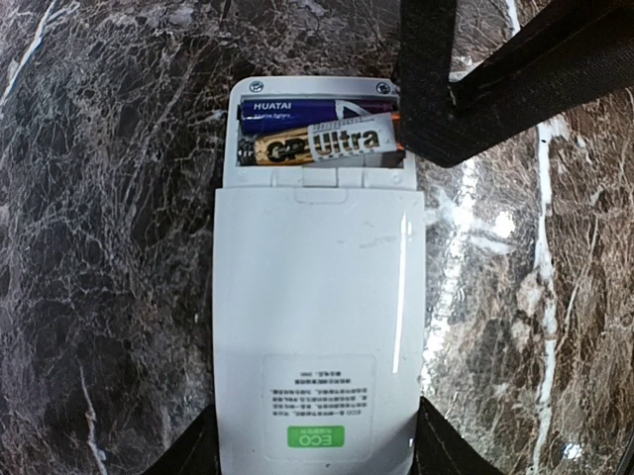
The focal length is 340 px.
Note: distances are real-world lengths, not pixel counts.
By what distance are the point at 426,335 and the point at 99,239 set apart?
0.364ft

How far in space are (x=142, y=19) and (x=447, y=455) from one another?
17.7cm

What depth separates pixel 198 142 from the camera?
0.102 meters

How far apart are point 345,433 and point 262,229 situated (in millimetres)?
57

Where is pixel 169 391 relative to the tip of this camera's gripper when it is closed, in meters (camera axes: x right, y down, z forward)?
(-0.047, -0.005, 0.004)

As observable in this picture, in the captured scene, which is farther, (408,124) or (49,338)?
(49,338)

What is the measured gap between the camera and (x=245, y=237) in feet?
0.273

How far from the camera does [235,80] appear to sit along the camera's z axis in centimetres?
10.4

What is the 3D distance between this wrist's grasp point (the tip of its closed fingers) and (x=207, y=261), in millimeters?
58

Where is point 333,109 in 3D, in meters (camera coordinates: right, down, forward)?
(0.007, -0.035, 0.088)

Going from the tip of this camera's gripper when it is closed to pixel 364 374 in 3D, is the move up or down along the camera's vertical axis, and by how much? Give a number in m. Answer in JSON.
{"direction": "up", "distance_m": 0.020}

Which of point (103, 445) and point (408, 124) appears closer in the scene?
point (408, 124)

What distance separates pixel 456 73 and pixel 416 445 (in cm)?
12.2

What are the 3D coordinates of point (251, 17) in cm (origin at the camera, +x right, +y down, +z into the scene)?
(-2.1, -8.2, 10.6)

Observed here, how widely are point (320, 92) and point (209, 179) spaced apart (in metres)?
0.043

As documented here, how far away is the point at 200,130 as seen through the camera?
0.103 m

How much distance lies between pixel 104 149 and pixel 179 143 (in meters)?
0.030

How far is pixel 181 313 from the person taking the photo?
9.8 centimetres

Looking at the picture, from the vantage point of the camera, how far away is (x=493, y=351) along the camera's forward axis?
96 millimetres

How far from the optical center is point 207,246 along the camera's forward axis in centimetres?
10.0

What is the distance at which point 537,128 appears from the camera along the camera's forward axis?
0.334 feet

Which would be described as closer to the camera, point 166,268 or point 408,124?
point 408,124

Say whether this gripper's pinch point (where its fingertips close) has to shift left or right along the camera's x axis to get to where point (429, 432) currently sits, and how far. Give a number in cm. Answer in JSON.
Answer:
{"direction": "right", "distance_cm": 2.9}

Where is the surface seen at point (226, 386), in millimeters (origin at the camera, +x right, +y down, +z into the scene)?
(-21, 38, 80)

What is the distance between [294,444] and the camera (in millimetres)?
78
